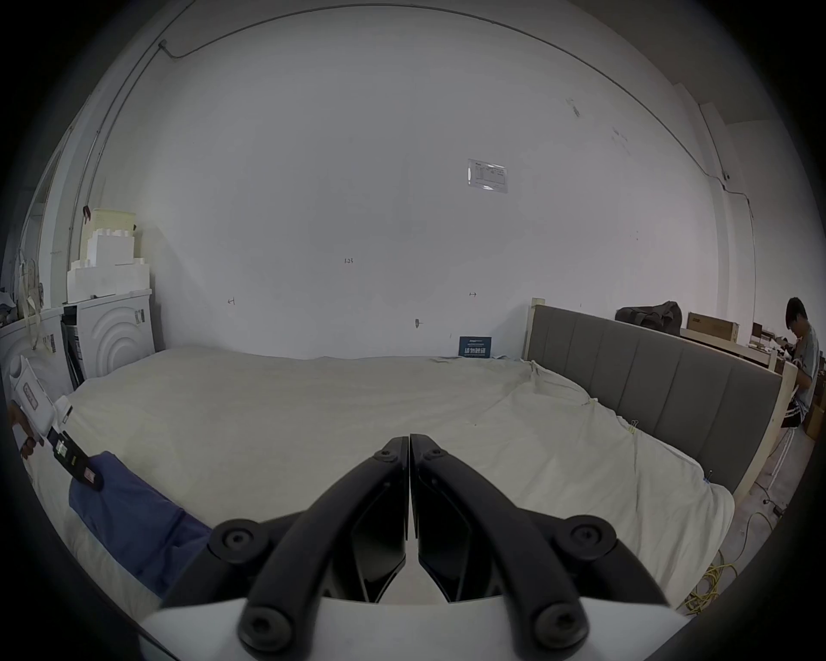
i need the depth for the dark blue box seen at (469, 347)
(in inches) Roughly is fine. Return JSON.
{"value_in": 49}
